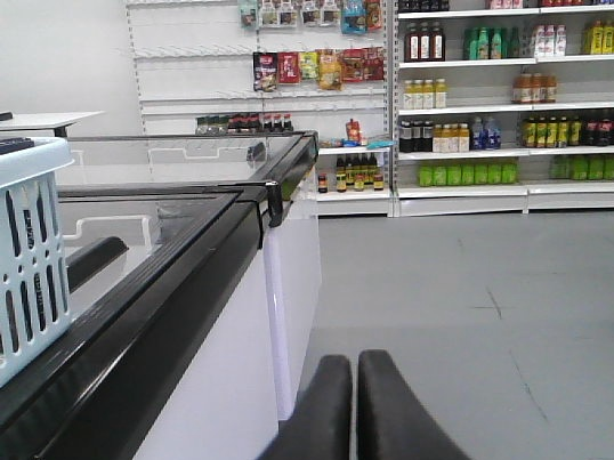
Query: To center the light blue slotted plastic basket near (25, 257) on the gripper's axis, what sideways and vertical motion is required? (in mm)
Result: Move the gripper 219 millimeters left and 76 millimeters down.
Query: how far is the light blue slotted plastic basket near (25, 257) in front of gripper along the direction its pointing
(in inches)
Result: About 10 inches along the axis.
